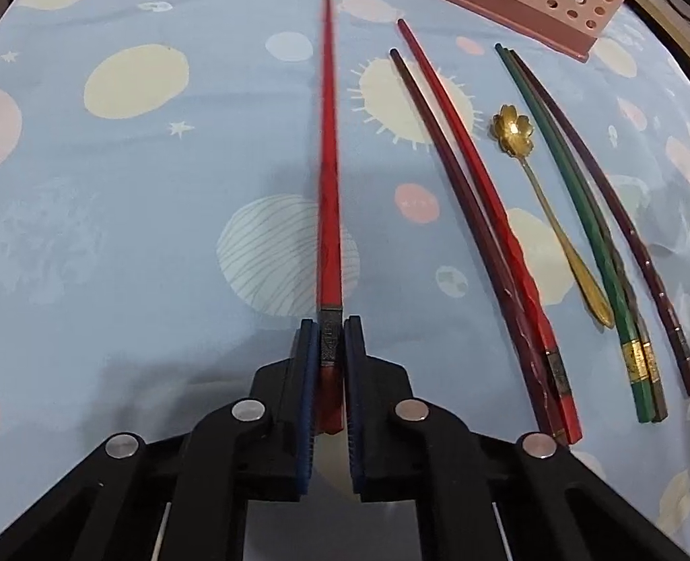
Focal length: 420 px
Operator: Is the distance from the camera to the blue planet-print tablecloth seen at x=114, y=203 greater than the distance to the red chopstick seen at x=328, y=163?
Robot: No
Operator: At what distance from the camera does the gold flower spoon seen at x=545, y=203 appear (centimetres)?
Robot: Approximately 18.1cm
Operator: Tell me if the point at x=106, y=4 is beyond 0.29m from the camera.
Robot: No
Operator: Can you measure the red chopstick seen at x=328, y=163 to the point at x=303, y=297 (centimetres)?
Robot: Approximately 5.7cm
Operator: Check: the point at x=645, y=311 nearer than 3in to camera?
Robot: No
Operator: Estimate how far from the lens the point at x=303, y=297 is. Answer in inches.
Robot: Approximately 5.5in
